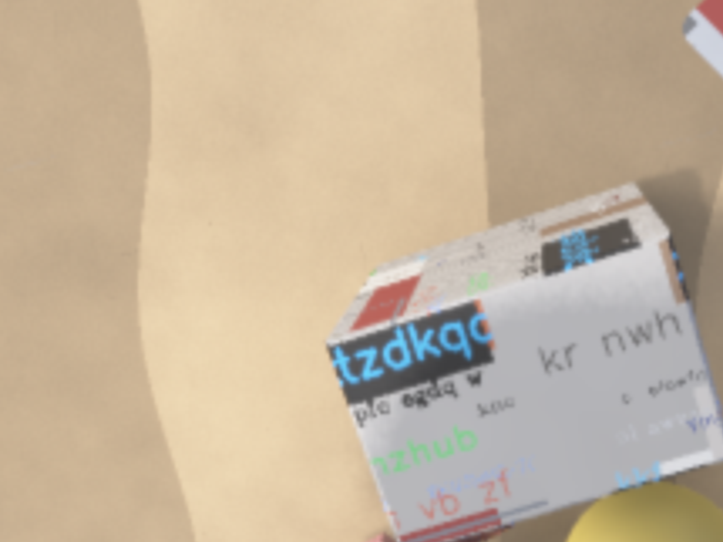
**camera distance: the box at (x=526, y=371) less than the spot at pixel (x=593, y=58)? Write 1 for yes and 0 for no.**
1

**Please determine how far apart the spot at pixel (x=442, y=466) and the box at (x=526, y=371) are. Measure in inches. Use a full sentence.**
The actual distance between the spot at pixel (x=442, y=466) and the box at (x=526, y=371) is close to 0.9in.

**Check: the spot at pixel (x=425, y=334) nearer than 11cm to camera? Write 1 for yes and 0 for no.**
0

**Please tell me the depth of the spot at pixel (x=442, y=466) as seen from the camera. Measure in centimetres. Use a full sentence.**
The camera is separated from the spot at pixel (x=442, y=466) by 23.6cm.

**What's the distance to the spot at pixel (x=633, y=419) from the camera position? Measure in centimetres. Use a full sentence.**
The spot at pixel (x=633, y=419) lies at roughly 23.0cm from the camera.

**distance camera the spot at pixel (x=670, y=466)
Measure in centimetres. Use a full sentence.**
Looking through the camera, the spot at pixel (x=670, y=466) is about 23.1cm away.

